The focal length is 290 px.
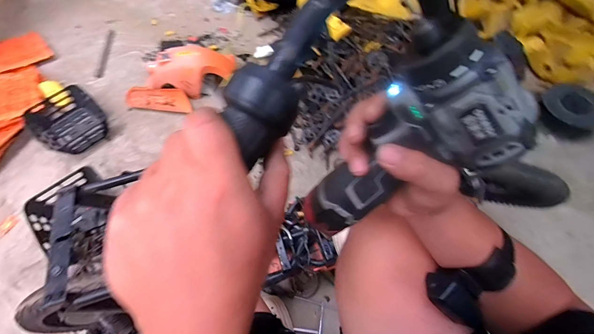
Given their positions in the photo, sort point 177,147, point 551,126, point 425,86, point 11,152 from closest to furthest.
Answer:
point 177,147 → point 425,86 → point 11,152 → point 551,126

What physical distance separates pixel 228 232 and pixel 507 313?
1.117ft

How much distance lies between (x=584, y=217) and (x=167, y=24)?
100.40 inches

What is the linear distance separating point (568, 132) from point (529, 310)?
194.8 cm

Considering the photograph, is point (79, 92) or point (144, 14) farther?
point (144, 14)

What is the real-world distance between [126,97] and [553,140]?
95.53 inches

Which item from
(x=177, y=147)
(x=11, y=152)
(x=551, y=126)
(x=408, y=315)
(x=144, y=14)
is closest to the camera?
(x=177, y=147)

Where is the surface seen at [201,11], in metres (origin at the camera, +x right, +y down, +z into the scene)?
(-0.655, -1.067, 1.980)

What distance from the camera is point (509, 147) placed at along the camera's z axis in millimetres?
196

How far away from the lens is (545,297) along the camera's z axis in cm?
32.0

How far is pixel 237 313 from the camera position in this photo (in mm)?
161

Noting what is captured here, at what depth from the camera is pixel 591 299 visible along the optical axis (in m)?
1.161

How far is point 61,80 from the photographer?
162.0 centimetres

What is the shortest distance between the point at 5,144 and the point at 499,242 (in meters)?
1.908

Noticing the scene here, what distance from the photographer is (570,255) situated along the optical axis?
47.44 inches

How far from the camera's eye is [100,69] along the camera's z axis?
5.662ft

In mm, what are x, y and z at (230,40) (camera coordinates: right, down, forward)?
(-438, -828, 1891)

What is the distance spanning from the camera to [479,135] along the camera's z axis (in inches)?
7.53

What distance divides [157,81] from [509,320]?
160.3 cm

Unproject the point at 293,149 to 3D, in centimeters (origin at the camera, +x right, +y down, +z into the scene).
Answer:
(-1.5, -8.2, 138.5)

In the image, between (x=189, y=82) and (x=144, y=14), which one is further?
(x=144, y=14)

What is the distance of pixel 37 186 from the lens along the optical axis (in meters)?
1.313

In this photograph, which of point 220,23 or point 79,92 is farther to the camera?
point 220,23
